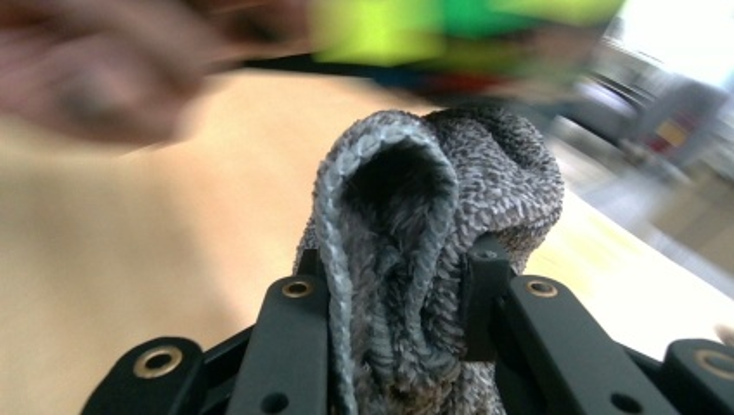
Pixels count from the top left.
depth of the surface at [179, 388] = 0.050 m.
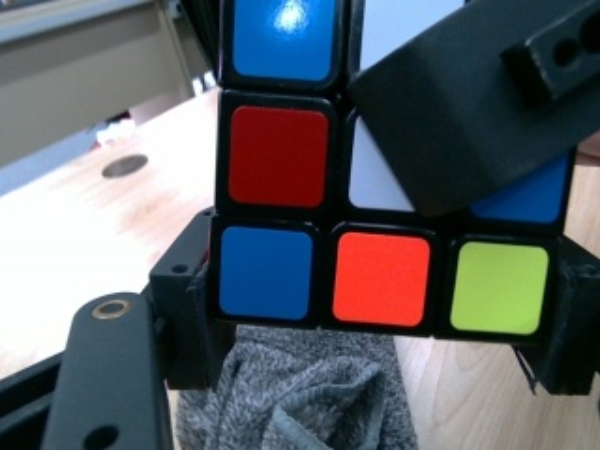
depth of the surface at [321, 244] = 0.067 m.
